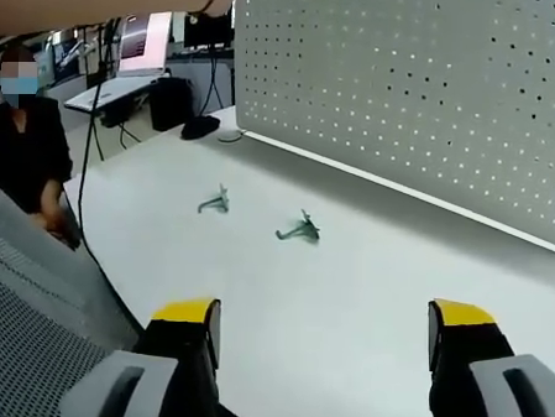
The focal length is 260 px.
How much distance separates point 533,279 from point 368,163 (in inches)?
12.24

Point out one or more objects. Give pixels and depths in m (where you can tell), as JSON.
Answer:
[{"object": "upright perforated mounting plate", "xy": [440, 74], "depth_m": 0.249}, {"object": "white table", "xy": [403, 285], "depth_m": 0.243}, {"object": "seated person", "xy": [21, 142]}]

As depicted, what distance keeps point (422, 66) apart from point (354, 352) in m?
0.335

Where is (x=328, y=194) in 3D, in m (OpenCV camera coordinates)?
(0.074, -0.019, 0.375)

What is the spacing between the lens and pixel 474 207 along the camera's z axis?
0.304 meters

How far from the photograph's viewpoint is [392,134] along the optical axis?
0.339 meters

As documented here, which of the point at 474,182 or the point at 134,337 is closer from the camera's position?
the point at 134,337

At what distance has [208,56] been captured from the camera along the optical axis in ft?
7.153

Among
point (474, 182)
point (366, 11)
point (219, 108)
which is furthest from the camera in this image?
point (219, 108)

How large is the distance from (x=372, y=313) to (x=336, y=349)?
0.168 feet

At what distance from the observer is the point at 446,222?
313 millimetres

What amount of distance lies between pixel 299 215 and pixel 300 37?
0.915ft

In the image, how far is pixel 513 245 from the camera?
25.8 cm

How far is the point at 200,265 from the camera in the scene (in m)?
0.277

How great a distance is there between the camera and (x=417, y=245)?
0.936ft

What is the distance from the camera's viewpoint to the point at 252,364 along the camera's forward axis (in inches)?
7.53

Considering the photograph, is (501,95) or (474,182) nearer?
(501,95)

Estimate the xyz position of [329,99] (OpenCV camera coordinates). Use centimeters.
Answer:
(7.9, -17.0, 37.8)
